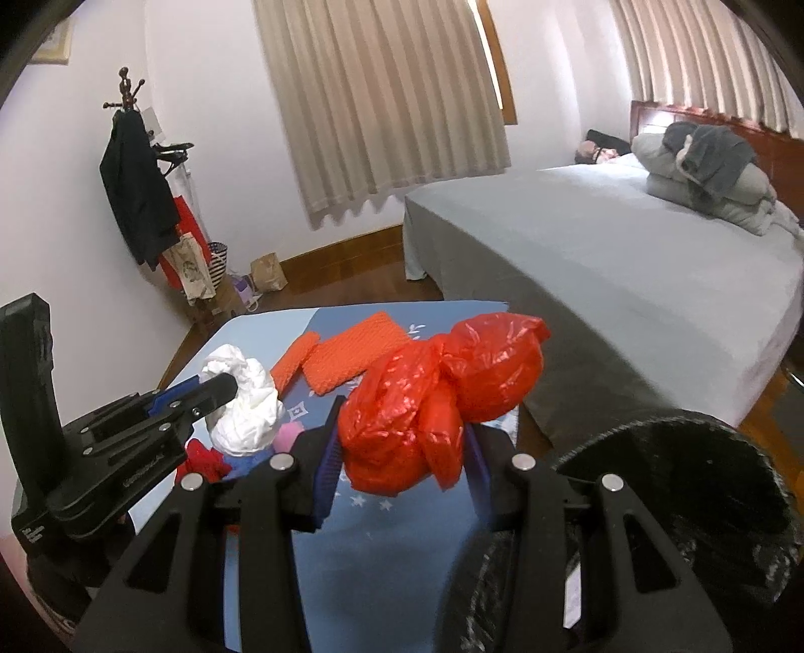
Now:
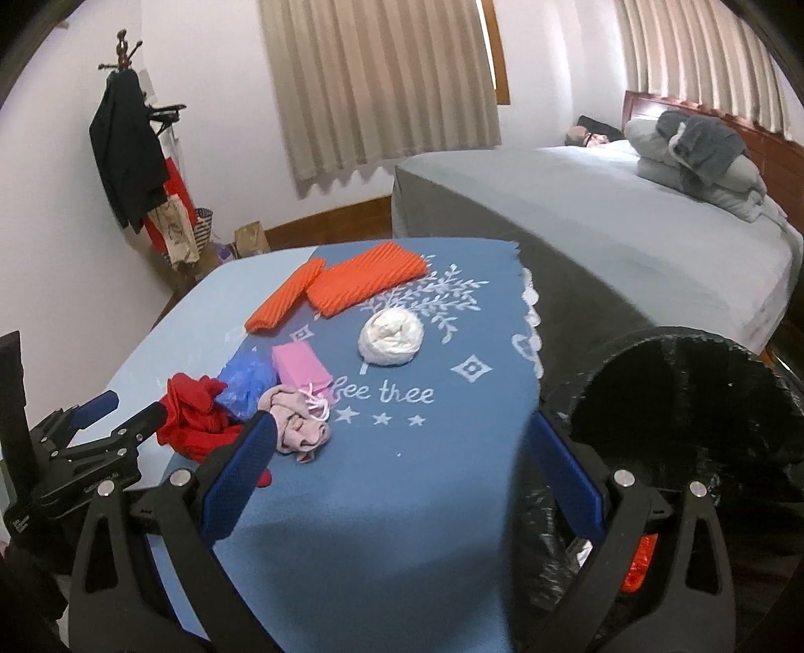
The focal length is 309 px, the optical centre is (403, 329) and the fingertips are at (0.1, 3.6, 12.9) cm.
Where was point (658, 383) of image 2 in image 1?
[629, 467]
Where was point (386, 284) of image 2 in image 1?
[375, 360]
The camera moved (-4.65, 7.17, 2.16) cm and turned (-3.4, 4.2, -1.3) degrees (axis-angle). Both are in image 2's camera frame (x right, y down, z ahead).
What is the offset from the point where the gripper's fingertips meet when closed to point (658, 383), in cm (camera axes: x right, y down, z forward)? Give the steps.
In image 1: (629, 467)
Lens distortion: too large to triangulate
Depth ≈ 21.0 cm
Right of the camera ≈ 23.6 cm
Down from the camera ≈ 5.0 cm
Offset = (right, down, depth) - fingertips = (23.6, 5.0, 21.0) - (0.1, 3.6, 12.9) = (23.5, 1.4, 8.1) cm
Between the fingers? no
